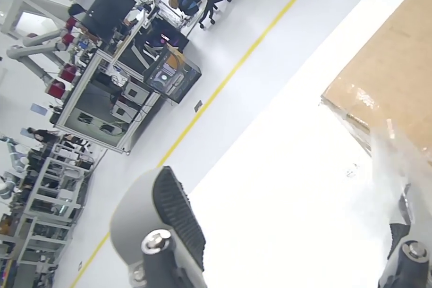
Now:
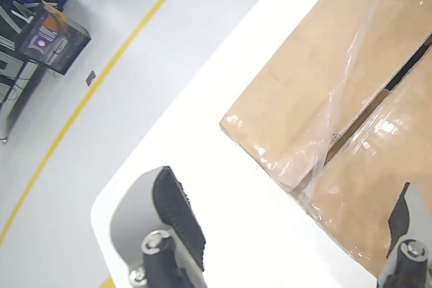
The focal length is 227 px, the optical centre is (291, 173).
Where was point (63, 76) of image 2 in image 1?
[177, 104]
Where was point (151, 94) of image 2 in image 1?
[243, 118]
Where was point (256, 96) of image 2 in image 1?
[376, 60]
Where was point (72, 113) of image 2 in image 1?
[180, 134]
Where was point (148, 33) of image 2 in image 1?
[246, 67]
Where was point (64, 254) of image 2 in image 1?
hidden
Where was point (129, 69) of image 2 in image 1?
[228, 98]
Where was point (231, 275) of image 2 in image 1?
out of view
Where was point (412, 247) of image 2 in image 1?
on the gripper
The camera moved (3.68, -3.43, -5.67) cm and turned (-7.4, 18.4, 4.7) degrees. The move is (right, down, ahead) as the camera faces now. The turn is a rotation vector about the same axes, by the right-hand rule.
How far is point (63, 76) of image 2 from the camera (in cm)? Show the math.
Match in image 1: (177, 104)
Lens distortion: too large to triangulate
Depth: about 198.5 cm
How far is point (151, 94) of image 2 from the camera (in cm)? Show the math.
Match in image 1: (243, 118)
Lens distortion: too large to triangulate
Depth: about 147.4 cm
